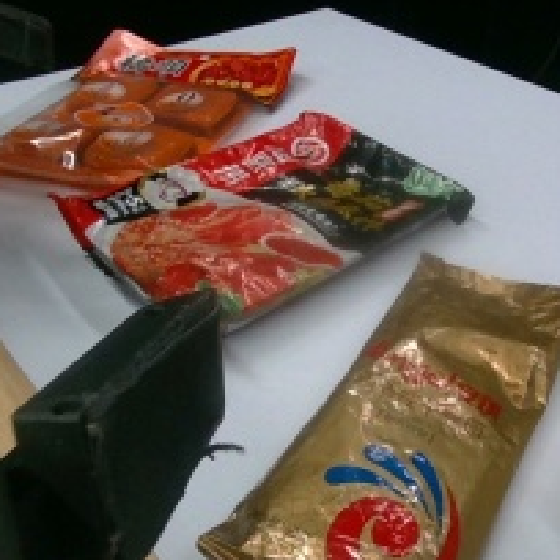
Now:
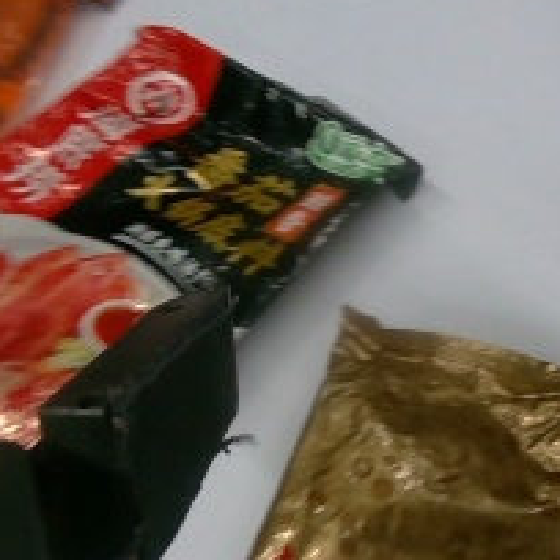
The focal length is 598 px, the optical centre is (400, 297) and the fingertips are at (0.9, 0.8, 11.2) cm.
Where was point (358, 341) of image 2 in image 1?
[429, 268]
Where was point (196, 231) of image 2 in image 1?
[332, 208]
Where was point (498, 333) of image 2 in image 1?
[517, 276]
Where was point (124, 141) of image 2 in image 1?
[287, 165]
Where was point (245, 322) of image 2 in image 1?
[361, 251]
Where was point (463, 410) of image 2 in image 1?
[492, 308]
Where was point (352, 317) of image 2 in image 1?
[427, 256]
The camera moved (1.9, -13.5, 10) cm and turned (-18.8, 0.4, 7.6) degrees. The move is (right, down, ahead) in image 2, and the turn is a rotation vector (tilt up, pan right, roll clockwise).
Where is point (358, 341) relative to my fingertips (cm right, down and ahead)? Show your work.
In image 1: (429, 268)
Lens distortion: small
Corrected for the turn = (429, 268) rotated by (18.8, -0.4, -7.6) degrees = (409, 57)
Parallax in y = 57 - 341 = -284 px
Pixels from centre = 57 - 297 = -240 px
Depth = (focal length * move down - pixels from centre * move ahead) / parallax = (598 * (-13.5) - (-240) * 10) / (-284) = (-8073 - (-2400)) / (-284) = -5673 / (-284) = 20.0 cm
Right of the camera = (x - centre x) * depth / focal length = (358 - 400) * 20.0 / 598 = -1.4 cm
Down from the camera = (y - centre y) * depth / focal length = (341 - 297) * 20.0 / 598 = 1.5 cm
From the fingertips = (right, down, depth) - fingertips = (-1.4, 1.5, 20.0) - (0.9, 0.8, 11.2) = (-2.3, 0.7, 8.8) cm
Would the fingertips close on that exact spot? no
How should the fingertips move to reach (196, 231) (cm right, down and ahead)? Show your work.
In image 1: (332, 208)
Lens distortion: small
Corrected for the turn = (332, 208) rotated by (18.8, -0.4, -7.6) degrees = (294, 1)
Parallax in y = 1 - 231 = -230 px
Pixels from centre = 1 - 297 = -296 px
Depth = (focal length * move down - pixels from centre * move ahead) / parallax = (598 * (-13.5) - (-296) * 10) / (-230) = (-8073 - (-2960)) / (-230) = -5113 / (-230) = 22.2 cm
Right of the camera = (x - centre x) * depth / focal length = (196 - 400) * 22.2 / 598 = -7.6 cm
Down from the camera = (y - centre y) * depth / focal length = (231 - 297) * 22.2 / 598 = -2.5 cm
From the fingertips = (right, down, depth) - fingertips = (-7.6, -2.5, 22.2) - (0.9, 0.8, 11.2) = (-8.5, -3.3, 11.0) cm
Would the fingertips close on that exact spot? no
